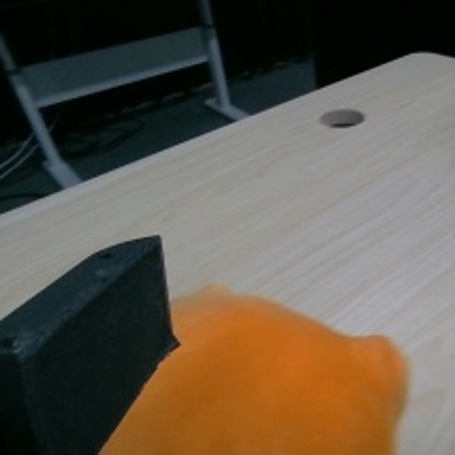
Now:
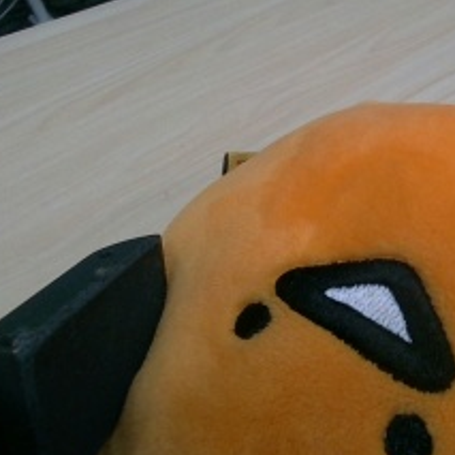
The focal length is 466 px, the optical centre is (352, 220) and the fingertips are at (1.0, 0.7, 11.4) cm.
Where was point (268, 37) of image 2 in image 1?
[203, 208]
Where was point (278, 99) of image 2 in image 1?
[202, 262]
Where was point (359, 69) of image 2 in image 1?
[274, 232]
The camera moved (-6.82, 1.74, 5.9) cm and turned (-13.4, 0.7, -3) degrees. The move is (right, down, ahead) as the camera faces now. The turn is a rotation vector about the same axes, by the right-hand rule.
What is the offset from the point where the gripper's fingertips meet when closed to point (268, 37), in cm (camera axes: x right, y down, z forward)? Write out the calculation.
In image 1: (203, 208)
Lens distortion: small
Without the rotation = (203, 208) rotated by (13.4, -0.7, 3) degrees = (195, 88)
Parallax in x = 195 − 268 = -73 px
Pixels from centre = 195 − 352 = -157 px
Depth = (focal length × move right − pixels from centre × move ahead) ÷ parallax = (466 × (-6.82) − (-157) × 5.9) ÷ (-73) = (-3178.12 − (-926.3)) ÷ (-73) = -2251.82 ÷ (-73) = 30.8 cm
Right of the camera = (x − centre x) × depth ÷ focal length = (268 − 352) × 30.8 ÷ 466 = -5.6 cm
Down from the camera = (y − centre y) × depth ÷ focal length = (37 − 220) × 30.8 ÷ 466 = -12.1 cm
From the fingertips = (right, down, depth) − fingertips = (-5.6, -12.1, 30.8) − (1.0, 0.7, 11.4) = (-6.6, -12.8, 19.4) cm
If I closed now, would that point be between the fingertips? no
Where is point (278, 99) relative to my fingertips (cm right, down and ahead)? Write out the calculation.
In image 1: (202, 262)
Lens distortion: small
Without the rotation = (202, 262) rotated by (13.4, -0.7, 3) degrees = (195, 144)
Parallax in x = 195 − 278 = -83 px
Pixels from centre = 195 − 352 = -157 px
Depth = (focal length × move right − pixels from centre × move ahead) ÷ parallax = (466 × (-6.82) − (-157) × 5.9) ÷ (-83) = (-3178.12 − (-926.3)) ÷ (-83) = -2251.82 ÷ (-83) = 27.1 cm
Right of the camera = (x − centre x) × depth ÷ focal length = (278 − 352) × 27.1 ÷ 466 = -4.3 cm
Down from the camera = (y − centre y) × depth ÷ focal length = (99 − 220) × 27.1 ÷ 466 = -7.0 cm
From the fingertips = (right, down, depth) − fingertips = (-4.3, -7.0, 27.1) − (1.0, 0.7, 11.4) = (-5.3, -7.7, 15.7) cm
If I closed now, would that point be between the fingertips? no
